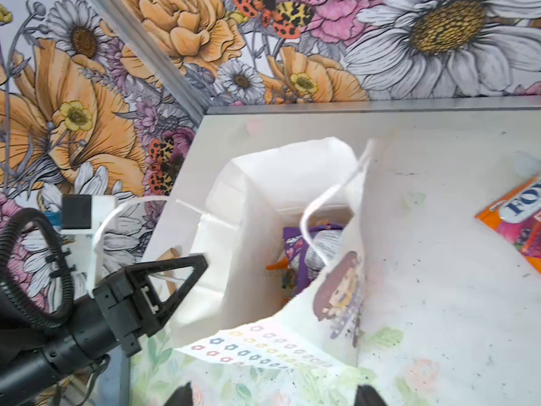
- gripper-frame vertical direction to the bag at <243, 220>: down
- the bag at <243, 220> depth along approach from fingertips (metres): 0.266
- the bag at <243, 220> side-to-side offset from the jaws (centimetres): left: 3.1
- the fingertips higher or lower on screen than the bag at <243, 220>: lower
